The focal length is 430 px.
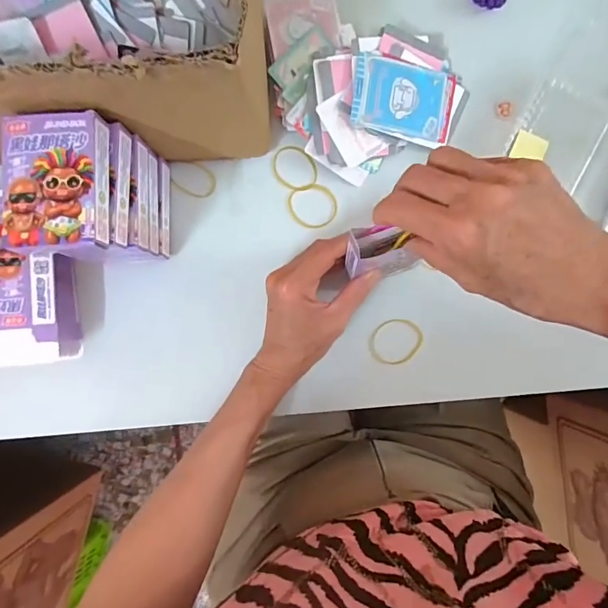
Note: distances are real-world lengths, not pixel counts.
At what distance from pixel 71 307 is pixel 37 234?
0.120 metres

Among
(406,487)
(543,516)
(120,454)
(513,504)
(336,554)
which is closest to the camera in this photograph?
(336,554)

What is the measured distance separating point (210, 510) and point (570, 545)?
2.361 ft

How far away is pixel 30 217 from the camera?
0.291 m

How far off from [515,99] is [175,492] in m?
0.448

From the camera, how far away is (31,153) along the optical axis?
29.3 cm

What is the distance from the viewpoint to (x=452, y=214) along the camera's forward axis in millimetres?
222

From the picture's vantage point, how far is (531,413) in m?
0.820

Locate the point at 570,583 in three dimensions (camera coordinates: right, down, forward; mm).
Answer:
(155, 163, 251)

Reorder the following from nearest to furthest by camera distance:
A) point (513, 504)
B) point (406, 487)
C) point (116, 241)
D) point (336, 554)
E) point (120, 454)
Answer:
point (336, 554), point (116, 241), point (406, 487), point (513, 504), point (120, 454)

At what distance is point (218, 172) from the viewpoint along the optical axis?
407mm

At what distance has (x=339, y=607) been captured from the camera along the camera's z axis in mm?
255

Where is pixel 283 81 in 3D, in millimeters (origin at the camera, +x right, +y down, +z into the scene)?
(-18, -202, 391)

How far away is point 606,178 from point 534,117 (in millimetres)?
87

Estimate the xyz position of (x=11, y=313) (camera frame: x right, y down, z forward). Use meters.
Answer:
(-0.248, 0.008, 0.364)

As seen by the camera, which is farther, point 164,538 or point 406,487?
point 406,487

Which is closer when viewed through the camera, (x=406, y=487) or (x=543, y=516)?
(x=406, y=487)

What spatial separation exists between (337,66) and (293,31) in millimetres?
53

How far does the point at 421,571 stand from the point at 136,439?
921mm

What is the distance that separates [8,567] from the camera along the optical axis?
62.0cm

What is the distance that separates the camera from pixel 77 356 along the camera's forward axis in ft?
1.313

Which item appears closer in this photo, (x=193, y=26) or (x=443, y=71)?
(x=193, y=26)

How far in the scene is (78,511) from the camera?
2.656ft
